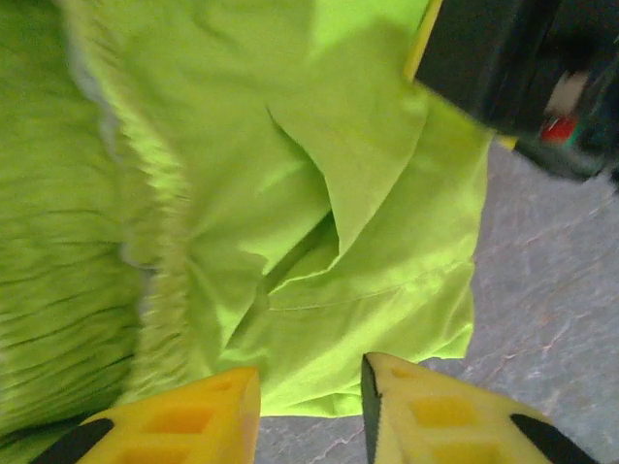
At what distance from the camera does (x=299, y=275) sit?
0.171 meters

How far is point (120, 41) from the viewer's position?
14.8cm

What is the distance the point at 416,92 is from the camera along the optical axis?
0.621ft

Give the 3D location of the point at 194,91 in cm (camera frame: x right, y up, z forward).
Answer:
(-4.8, 5.9, 16.0)

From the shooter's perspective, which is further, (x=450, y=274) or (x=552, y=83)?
(x=450, y=274)

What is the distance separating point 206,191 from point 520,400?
11.98 inches

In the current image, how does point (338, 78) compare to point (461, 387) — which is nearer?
point (461, 387)

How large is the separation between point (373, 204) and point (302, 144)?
4.1cm

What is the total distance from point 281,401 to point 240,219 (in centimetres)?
8.8

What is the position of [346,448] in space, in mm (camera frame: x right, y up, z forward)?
(24, -142, 249)

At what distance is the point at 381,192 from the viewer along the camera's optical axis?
175mm

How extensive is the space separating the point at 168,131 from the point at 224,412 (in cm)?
12.4

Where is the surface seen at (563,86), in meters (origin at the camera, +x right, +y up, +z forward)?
(0.074, 0.042, 0.111)

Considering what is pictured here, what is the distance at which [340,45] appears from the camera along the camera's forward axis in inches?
7.03

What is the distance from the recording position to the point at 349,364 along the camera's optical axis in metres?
0.189

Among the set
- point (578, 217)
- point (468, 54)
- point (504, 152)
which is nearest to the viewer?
point (468, 54)

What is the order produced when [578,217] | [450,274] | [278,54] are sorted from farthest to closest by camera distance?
1. [578,217]
2. [450,274]
3. [278,54]

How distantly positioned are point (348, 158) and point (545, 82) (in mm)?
79

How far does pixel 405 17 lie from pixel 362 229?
0.336ft

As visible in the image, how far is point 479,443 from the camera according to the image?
0.057 meters

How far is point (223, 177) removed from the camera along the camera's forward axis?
0.537 feet

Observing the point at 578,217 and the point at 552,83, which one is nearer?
the point at 552,83

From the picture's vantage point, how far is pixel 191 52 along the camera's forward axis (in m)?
0.158
